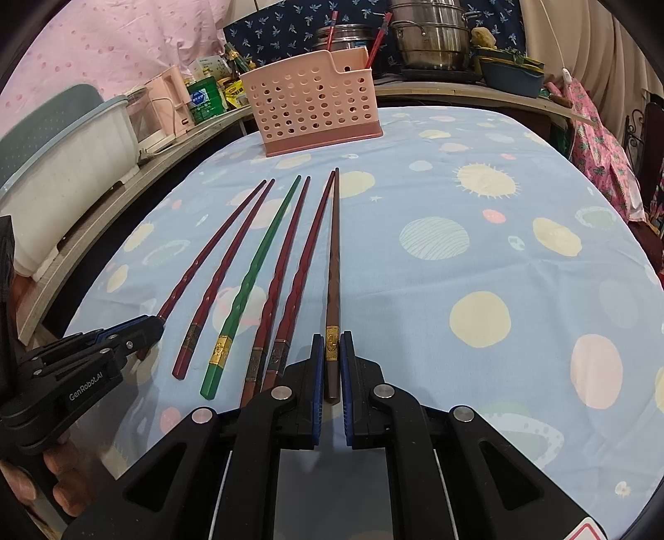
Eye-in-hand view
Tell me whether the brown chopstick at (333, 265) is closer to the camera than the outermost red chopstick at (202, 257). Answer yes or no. yes
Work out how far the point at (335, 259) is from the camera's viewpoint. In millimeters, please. It's about 170 millimeters away.
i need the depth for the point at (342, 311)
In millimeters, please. 144 millimeters, roughly.
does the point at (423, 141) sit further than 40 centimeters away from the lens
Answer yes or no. no
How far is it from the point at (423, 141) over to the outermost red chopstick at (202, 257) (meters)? Approximately 0.30 meters.
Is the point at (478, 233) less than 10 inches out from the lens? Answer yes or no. yes
